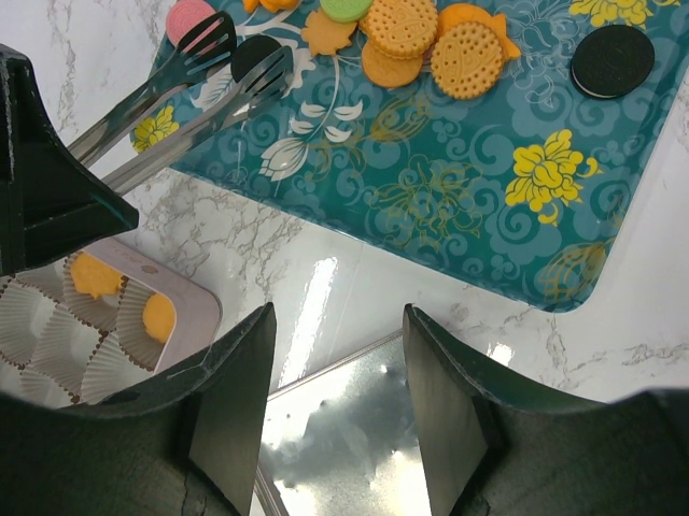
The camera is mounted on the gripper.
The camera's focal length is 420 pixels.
1. Quick one: depth of the surface at (585, 315)? No need to be exact.
11 inches
2. Quick one: depth of the surface at (42, 82)? No need to be exact.
16 inches
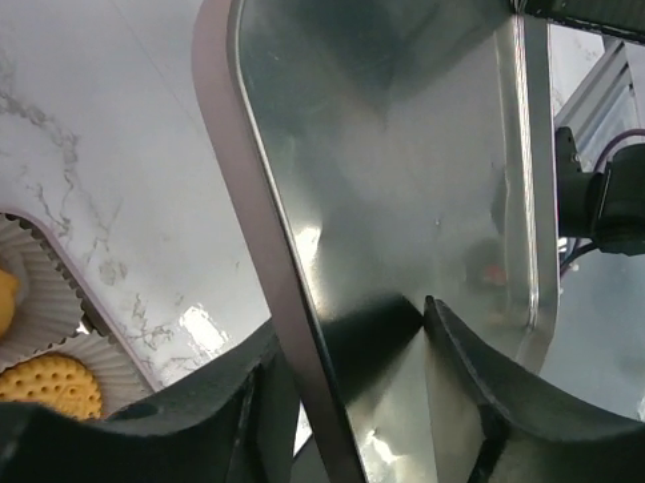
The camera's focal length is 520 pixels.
3. Quick one: depth of the surface at (536, 93)? No need to be exact.
9 inches
4. Quick one: depth of the surface at (227, 345)? No need to be exact.
12 inches
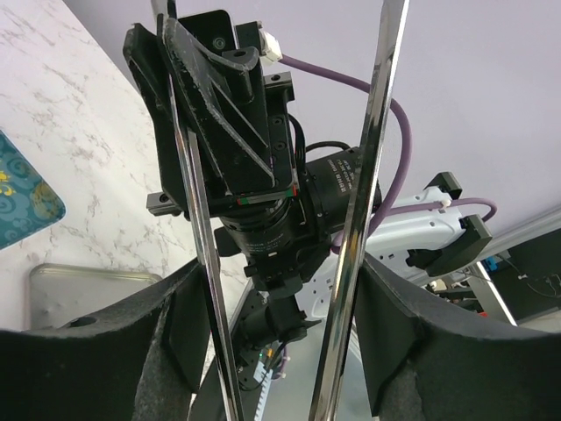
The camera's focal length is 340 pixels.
5. Quick one: depth of the surface at (461, 32)? No need to be exact.
25 inches
6. Quick one: depth of the surface at (178, 163)? No need to be exact.
6 inches
